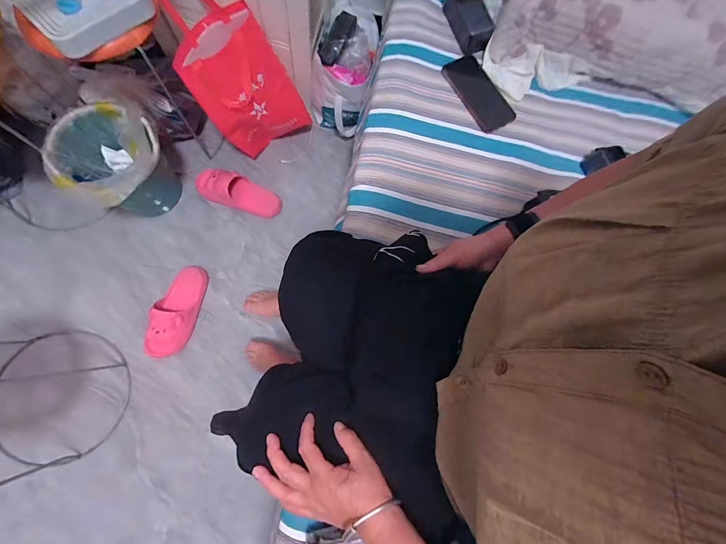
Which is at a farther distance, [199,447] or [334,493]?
[199,447]

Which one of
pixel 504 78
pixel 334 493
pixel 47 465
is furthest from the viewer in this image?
pixel 47 465

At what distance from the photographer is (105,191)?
76.9 centimetres

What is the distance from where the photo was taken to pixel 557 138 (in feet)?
2.123

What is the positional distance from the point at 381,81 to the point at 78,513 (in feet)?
4.185

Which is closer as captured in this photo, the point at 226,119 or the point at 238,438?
the point at 238,438

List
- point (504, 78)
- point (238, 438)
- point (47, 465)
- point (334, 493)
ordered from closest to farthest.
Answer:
point (334, 493)
point (238, 438)
point (504, 78)
point (47, 465)

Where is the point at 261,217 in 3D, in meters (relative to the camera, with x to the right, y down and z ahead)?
(-0.335, -0.182, 1.055)

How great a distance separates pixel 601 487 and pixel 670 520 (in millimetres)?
26

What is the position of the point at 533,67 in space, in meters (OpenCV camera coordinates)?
(0.350, -0.421, 0.654)

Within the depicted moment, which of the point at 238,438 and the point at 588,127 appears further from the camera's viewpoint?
the point at 588,127

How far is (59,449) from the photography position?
2.783 ft

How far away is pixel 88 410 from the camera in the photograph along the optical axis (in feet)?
2.881

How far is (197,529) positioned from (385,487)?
810mm

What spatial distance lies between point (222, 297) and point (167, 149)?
1.795 feet

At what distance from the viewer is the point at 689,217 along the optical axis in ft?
0.591

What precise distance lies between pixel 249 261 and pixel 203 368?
34.2cm

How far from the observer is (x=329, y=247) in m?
0.488

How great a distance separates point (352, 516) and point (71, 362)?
39.51 inches

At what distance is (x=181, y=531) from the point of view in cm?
83.8

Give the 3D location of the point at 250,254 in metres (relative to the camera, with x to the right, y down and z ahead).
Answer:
(-0.363, -0.058, 1.025)

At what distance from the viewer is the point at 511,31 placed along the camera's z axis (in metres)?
0.616

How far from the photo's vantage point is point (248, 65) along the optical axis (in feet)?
2.830
